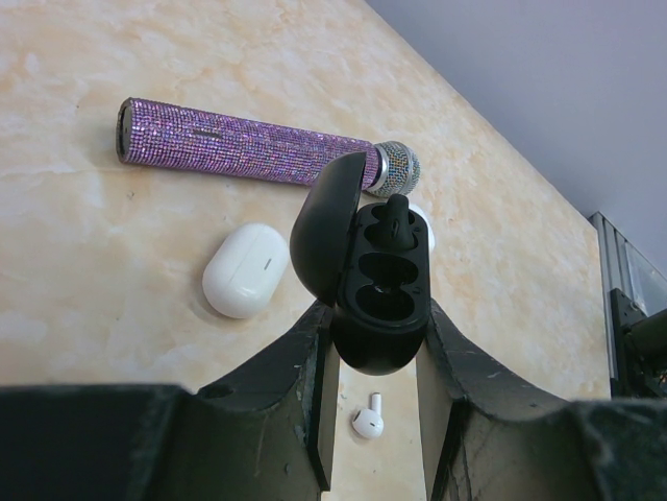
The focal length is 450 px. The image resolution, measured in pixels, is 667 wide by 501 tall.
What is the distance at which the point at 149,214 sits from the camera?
0.898 feet

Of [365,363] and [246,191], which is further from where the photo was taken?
[246,191]

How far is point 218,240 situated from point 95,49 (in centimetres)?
16.4

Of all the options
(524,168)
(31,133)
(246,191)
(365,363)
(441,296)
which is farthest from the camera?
(524,168)

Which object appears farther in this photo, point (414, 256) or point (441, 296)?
point (441, 296)

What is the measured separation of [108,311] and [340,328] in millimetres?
165

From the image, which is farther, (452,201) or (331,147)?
(452,201)

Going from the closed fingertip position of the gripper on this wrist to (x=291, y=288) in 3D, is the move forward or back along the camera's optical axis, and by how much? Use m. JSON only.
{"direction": "forward", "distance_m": 0.151}

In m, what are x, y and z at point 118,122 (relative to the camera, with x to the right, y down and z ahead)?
(-0.127, -0.076, 0.279)

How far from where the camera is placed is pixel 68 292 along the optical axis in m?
0.23

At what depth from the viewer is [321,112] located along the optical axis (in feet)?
1.44

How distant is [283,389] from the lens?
0.262 feet

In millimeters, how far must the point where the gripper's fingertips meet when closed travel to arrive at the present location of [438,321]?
29

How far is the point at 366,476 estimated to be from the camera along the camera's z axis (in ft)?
0.83

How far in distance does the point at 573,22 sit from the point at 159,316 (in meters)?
0.70

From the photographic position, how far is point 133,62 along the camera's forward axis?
1.107 ft

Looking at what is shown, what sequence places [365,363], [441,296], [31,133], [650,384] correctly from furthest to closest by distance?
[650,384] → [441,296] → [31,133] → [365,363]

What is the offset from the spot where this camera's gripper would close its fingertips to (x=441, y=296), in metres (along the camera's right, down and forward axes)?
(0.079, 0.021, 0.233)

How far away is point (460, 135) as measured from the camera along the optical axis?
1.970 feet

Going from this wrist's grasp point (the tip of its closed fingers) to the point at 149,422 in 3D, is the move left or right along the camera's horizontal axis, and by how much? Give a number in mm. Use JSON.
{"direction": "left", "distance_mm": 28}

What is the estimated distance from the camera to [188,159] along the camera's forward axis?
285 mm

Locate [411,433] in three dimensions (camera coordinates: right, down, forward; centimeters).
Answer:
(5.0, 11.7, 28.5)

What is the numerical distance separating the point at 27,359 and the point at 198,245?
0.10 metres

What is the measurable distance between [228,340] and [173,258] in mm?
57

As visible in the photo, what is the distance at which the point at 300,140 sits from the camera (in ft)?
1.07

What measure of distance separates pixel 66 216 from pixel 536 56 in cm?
68.6

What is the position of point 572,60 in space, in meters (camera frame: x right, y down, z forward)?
(0.366, -0.292, 0.653)
